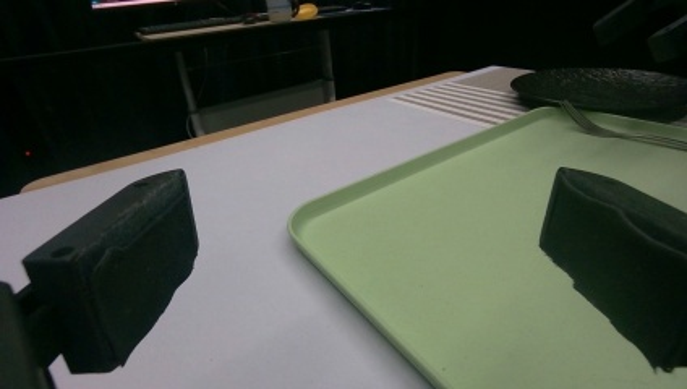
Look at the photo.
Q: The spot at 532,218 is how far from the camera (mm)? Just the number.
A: 255
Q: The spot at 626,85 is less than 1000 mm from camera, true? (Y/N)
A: Y
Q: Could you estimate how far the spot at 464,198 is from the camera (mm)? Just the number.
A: 285
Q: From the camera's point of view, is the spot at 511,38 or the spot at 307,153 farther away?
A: spot at 511,38
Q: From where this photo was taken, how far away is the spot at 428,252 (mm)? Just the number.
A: 231
